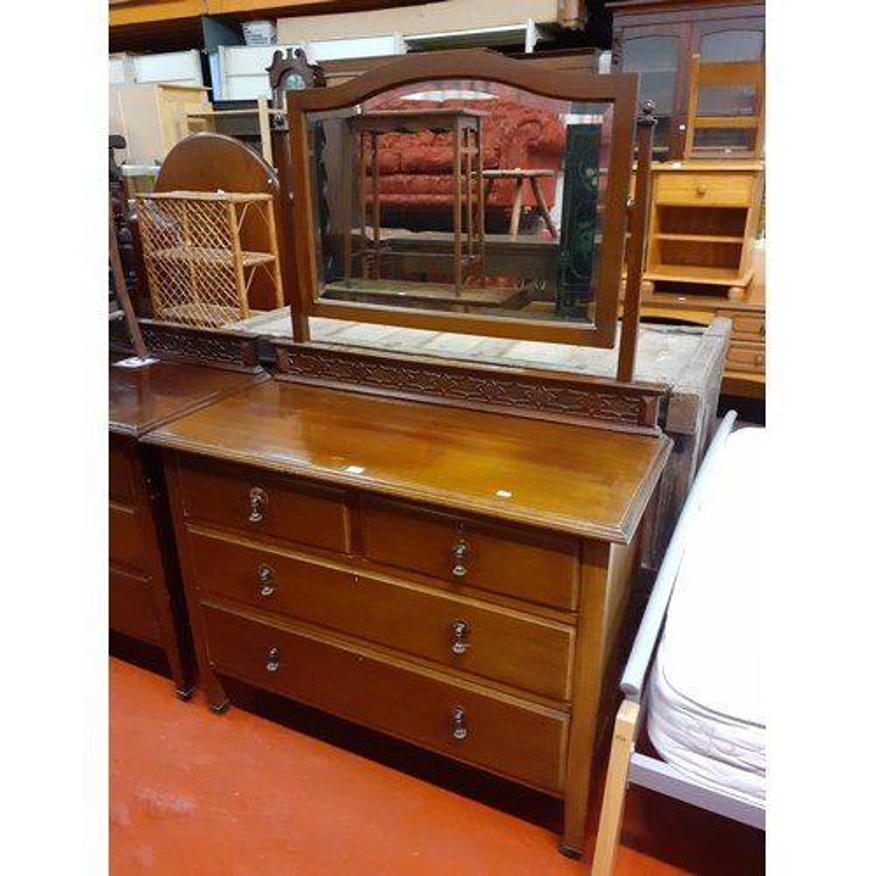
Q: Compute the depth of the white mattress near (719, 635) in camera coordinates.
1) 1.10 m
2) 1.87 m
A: 2
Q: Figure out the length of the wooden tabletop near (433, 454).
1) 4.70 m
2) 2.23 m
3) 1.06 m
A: 3
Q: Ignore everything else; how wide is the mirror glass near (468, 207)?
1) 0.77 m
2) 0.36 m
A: 1
